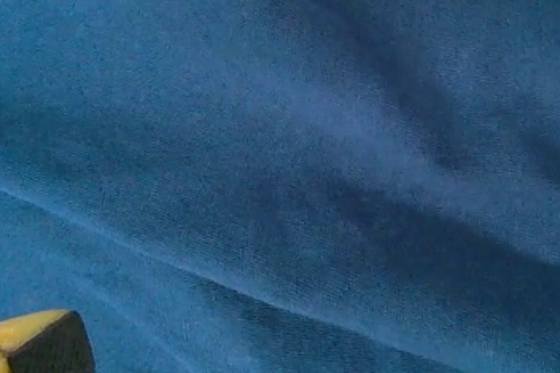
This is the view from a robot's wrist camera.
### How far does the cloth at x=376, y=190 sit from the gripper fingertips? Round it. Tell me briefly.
About 7 centimeters straight-line.

